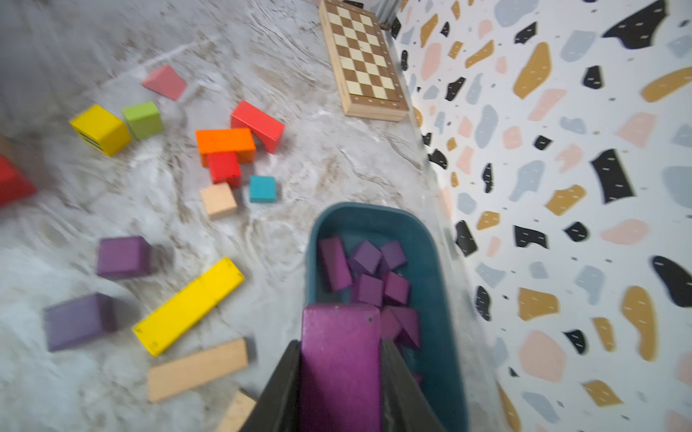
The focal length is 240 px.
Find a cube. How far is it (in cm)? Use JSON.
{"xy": [78, 320], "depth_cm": 17.9}
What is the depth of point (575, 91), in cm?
29.0
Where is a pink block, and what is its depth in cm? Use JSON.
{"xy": [164, 81], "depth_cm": 28.8}
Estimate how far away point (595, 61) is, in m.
0.273
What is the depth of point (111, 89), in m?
0.275
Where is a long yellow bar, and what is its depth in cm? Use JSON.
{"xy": [171, 320], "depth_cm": 21.2}
